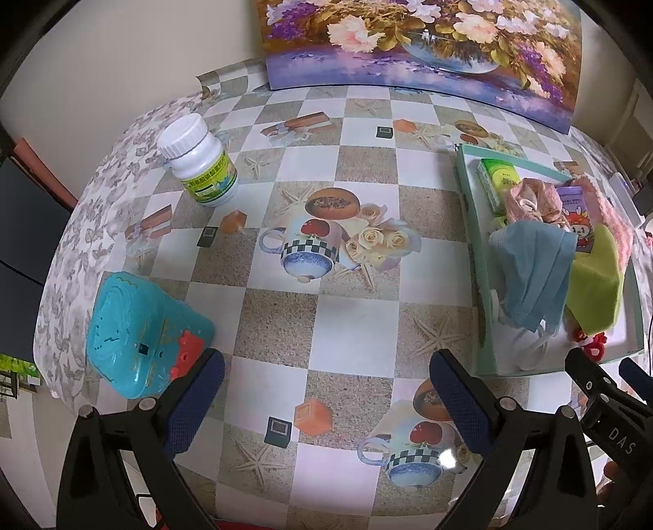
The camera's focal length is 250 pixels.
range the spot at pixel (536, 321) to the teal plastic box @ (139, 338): 0.264 m.
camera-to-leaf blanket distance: Leaf blanket not visible.
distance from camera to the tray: 0.192 m.
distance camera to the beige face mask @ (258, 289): Can't see any beige face mask.
